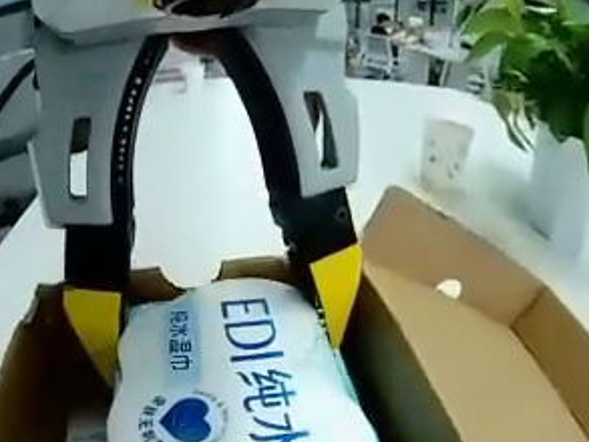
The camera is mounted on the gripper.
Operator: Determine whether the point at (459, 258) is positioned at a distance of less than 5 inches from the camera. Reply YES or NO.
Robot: NO
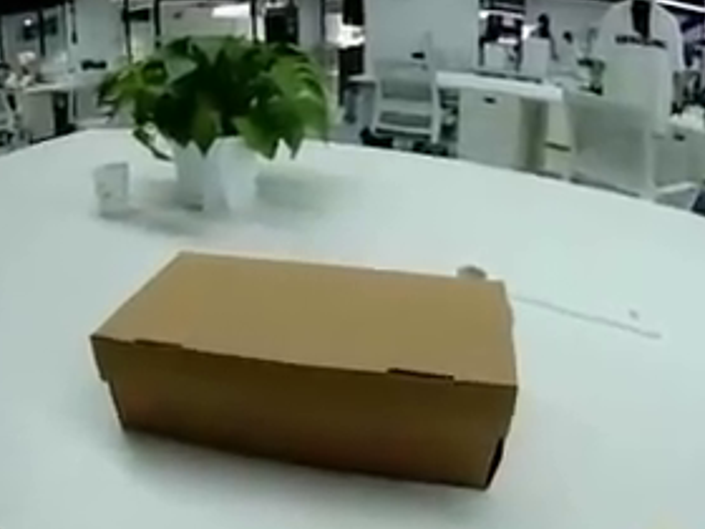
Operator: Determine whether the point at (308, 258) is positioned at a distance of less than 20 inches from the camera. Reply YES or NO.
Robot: NO
